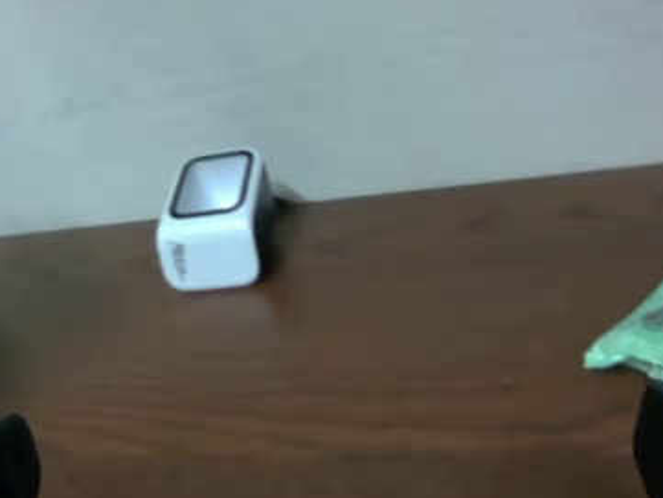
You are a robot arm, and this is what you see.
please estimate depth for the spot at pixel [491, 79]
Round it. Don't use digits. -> Fifty-five centimetres
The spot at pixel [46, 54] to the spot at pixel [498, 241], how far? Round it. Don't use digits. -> Forty-nine centimetres
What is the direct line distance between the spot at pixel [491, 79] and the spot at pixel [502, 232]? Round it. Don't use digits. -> Fourteen centimetres
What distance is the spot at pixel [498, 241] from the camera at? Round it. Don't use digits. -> Fifty centimetres
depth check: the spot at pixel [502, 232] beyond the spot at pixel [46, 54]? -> No
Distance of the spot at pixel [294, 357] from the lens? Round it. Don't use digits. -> Forty-two centimetres
